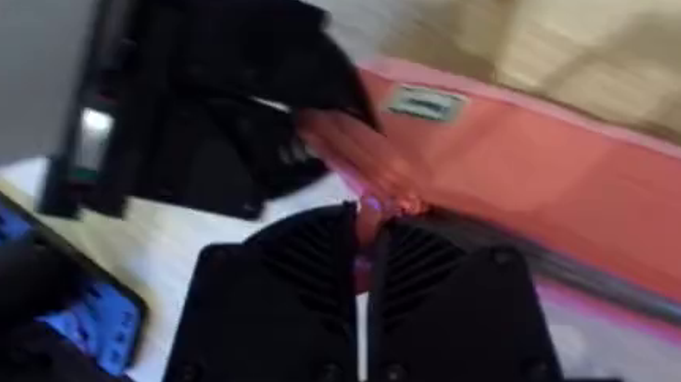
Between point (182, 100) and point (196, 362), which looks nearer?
point (196, 362)

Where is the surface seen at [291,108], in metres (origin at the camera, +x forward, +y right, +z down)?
(0.235, -0.020, -0.034)

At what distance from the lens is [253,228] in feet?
1.251

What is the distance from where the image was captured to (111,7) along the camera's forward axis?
0.570 ft

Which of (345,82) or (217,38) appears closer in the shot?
(217,38)

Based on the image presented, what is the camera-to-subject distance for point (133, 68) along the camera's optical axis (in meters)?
0.184

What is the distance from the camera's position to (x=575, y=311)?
0.299 metres

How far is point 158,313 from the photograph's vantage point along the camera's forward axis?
0.436 m

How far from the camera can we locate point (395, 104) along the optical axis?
0.863ft

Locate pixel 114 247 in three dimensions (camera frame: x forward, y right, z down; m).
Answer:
(0.443, -0.170, 0.042)

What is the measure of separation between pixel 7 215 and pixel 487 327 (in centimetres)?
46.1

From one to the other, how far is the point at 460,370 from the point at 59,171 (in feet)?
0.450

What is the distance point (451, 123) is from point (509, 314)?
0.136 metres

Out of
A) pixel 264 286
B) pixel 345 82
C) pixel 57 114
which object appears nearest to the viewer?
pixel 264 286

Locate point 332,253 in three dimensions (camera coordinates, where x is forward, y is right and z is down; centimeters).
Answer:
(16.6, -0.2, 1.8)

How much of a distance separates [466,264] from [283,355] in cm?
5.3

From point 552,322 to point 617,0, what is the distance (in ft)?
0.542

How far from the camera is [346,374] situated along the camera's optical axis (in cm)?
12.1

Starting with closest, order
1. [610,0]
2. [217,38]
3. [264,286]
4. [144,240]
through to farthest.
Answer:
[264,286], [217,38], [610,0], [144,240]

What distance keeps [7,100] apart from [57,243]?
13.74 inches

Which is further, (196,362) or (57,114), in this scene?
(57,114)

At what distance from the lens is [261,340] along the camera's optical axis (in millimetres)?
130

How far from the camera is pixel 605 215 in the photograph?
23.0 centimetres
